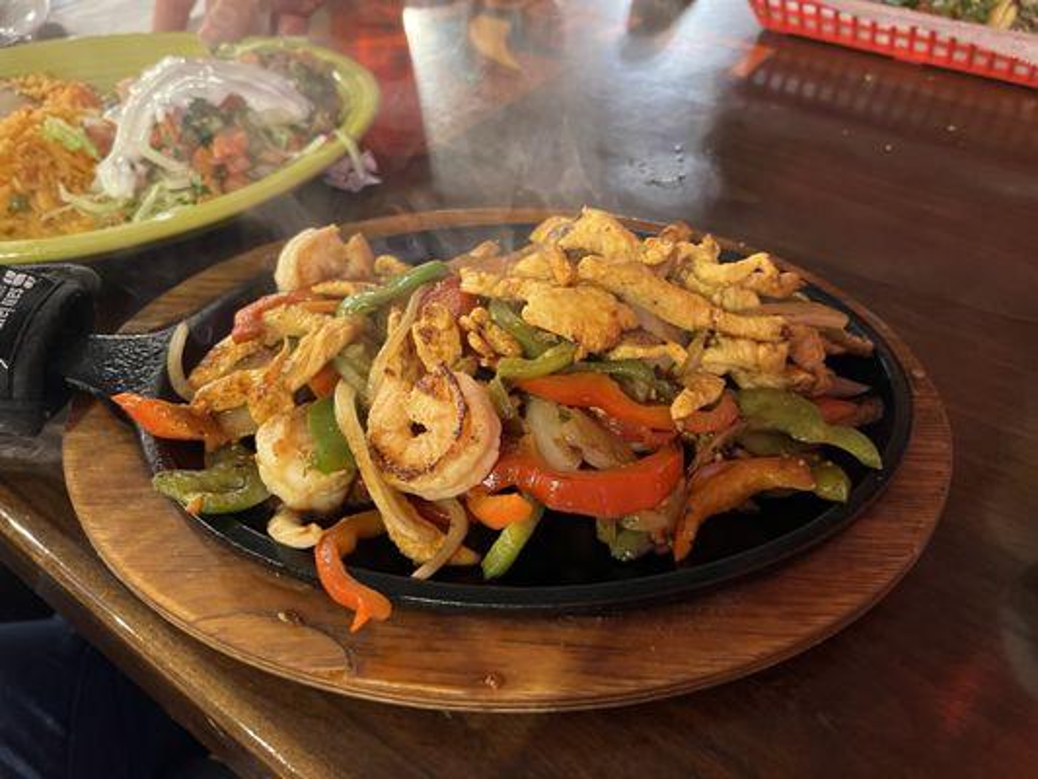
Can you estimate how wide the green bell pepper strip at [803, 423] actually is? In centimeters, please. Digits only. 1.5
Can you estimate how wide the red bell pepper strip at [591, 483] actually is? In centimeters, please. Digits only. 1.5
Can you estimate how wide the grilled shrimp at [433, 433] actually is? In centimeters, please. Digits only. 4.5
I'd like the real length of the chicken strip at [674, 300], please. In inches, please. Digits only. 3.3
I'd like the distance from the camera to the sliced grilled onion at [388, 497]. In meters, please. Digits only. 0.439
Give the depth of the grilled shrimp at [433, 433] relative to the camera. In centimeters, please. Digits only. 43.5
